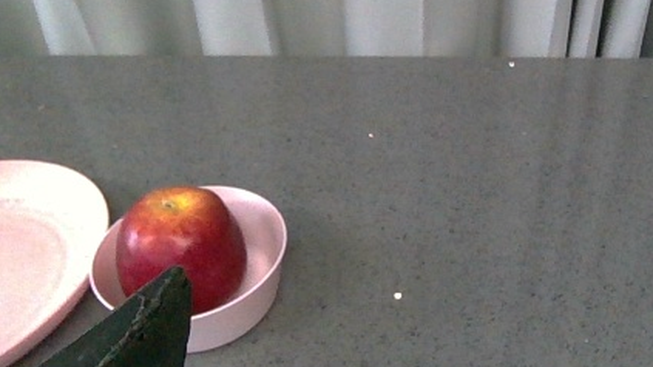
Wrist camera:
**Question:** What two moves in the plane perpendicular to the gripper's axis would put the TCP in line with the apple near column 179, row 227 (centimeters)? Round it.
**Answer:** Move 13 centimeters to the left and 15 centimeters down.

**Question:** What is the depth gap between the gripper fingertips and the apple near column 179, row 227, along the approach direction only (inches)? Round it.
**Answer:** Something like 8 inches.

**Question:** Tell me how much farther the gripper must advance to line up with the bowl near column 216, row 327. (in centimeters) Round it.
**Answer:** 18 centimeters forward.

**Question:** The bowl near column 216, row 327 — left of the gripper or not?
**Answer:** yes

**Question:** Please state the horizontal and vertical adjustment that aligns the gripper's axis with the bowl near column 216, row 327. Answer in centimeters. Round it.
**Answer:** The alignment correction needed for the bowl near column 216, row 327 in the gripper's own frame is 11 centimeters to the left and 20 centimeters down.

